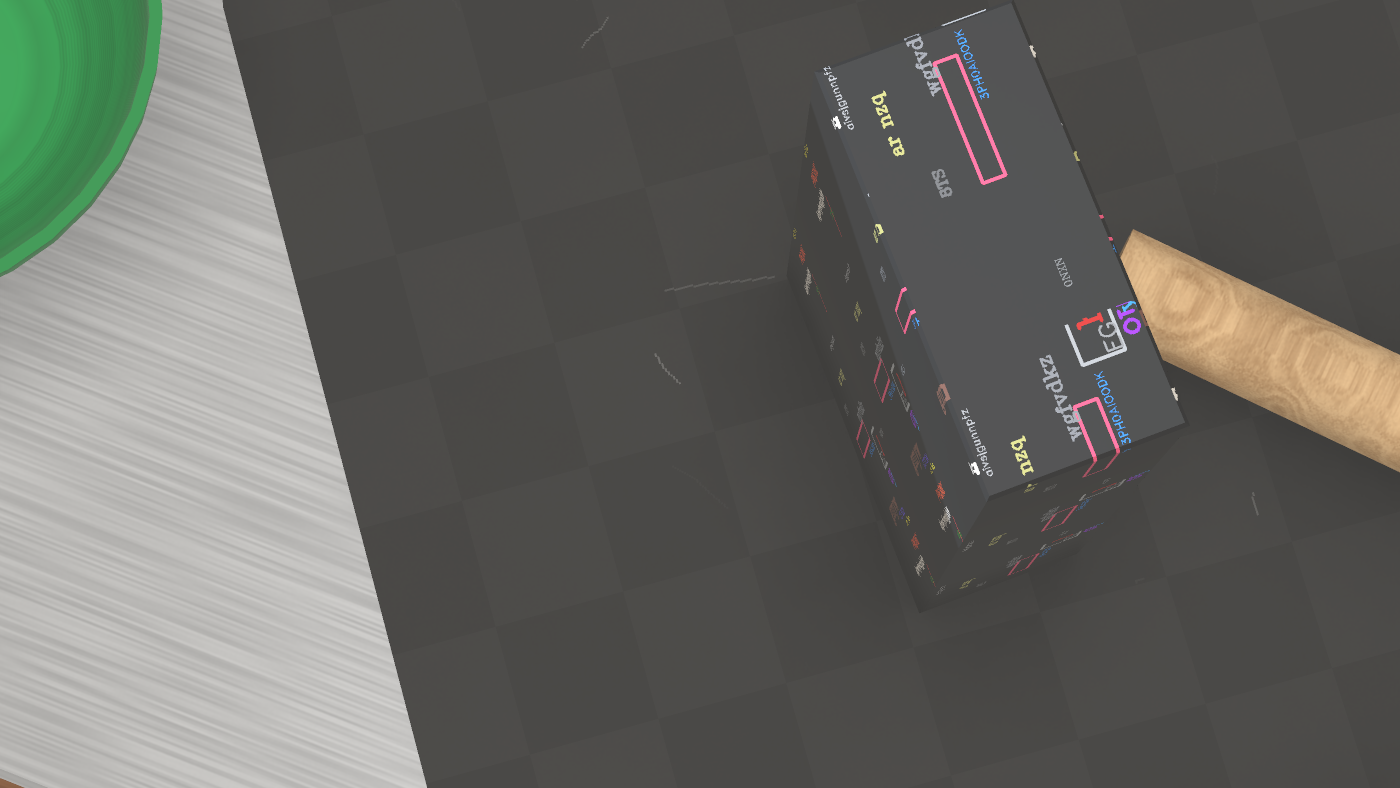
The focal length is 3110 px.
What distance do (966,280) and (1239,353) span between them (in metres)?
0.164

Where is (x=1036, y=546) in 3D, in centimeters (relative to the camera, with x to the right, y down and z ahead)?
(7.3, 3.3, 67.3)

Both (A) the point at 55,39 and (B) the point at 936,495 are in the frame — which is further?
(A) the point at 55,39

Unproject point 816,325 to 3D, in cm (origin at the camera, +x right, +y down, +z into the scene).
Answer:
(2.7, -1.6, 71.6)

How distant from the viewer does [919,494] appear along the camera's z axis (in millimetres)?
647

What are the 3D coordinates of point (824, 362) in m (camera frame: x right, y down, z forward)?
(0.029, -0.007, 0.727)

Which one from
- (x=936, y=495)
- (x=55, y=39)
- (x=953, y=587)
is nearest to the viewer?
(x=936, y=495)

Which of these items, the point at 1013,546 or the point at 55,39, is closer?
the point at 1013,546

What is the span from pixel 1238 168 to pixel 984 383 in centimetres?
20.5

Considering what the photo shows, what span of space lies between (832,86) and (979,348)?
0.184 feet

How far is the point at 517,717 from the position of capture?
2.362 feet

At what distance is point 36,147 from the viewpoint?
74.0 cm

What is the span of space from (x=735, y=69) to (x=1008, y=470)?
21.6 cm

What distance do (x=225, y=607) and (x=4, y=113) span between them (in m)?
0.131

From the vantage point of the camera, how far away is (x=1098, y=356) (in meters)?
0.564

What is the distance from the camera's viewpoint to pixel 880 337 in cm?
61.8

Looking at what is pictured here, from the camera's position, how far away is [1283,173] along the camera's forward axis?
745 mm

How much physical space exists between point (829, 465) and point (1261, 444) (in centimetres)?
10.2

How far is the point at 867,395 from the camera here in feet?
2.202

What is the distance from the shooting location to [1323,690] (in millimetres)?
722

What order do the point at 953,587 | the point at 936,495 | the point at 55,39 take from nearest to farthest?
the point at 936,495 → the point at 953,587 → the point at 55,39

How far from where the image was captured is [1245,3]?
29.65 inches
